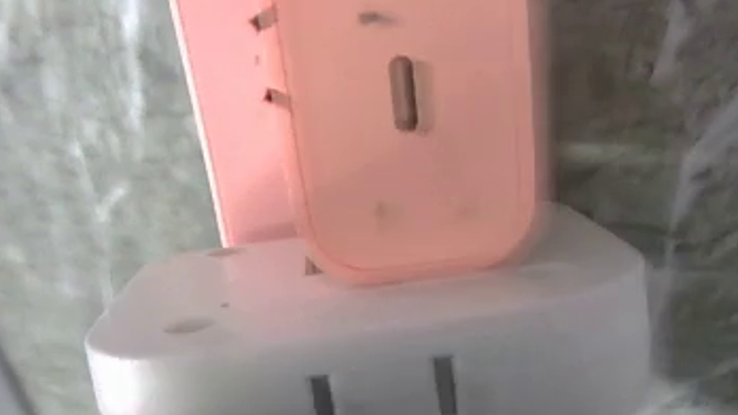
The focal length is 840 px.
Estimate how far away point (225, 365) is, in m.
0.086
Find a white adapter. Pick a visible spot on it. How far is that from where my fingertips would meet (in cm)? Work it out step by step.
Where the fingertips would meet: pixel (384, 397), depth ≈ 14.9 cm
White adapter: pixel (251, 373), depth ≈ 8.6 cm
Forward = object depth - fingertip depth = 8.6 - 14.9 = -6.3 cm
Right of the fingertips ≈ -1.2 cm
Down from the fingertips ≈ -1.0 cm
Distance = √(forward² + right² + down²) = √((-6.3)² + (-1.2)² + (-1.0)²) = 6.5 cm
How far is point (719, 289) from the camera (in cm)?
13.6
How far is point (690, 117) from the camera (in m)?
0.128
